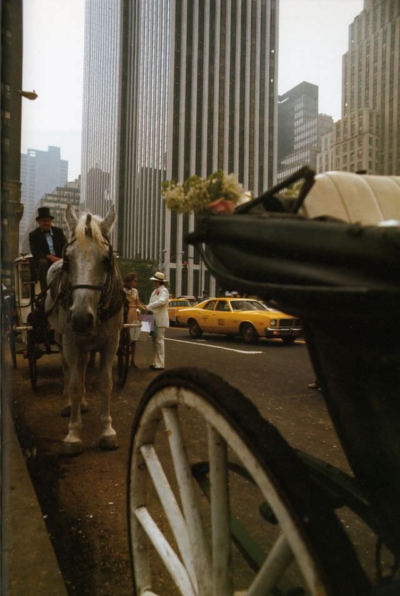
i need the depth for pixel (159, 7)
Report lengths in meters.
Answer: 3.55m.
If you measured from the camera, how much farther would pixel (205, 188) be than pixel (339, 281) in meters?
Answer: 0.49m.
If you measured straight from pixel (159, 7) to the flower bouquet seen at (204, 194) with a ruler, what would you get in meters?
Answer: 1.52m.
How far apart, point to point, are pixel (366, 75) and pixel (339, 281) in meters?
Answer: 1.29m.
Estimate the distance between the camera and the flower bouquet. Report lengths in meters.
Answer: 2.68m.
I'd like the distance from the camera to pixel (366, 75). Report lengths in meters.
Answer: 2.95m.
